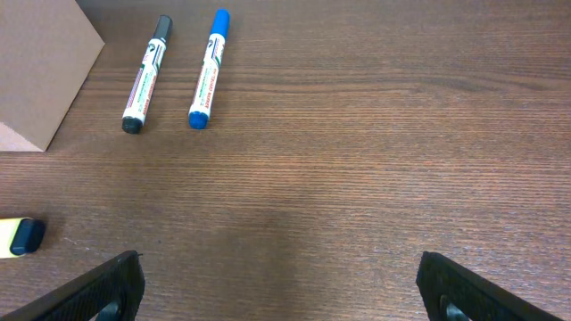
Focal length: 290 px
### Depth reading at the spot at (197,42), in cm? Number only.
29.0

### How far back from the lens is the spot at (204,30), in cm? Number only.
29.8

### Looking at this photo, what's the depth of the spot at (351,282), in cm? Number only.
16.9

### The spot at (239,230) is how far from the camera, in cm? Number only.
18.9

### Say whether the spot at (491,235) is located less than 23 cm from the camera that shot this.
yes

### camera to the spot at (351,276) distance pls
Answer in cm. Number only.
17.0

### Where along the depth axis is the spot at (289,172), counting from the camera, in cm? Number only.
20.8

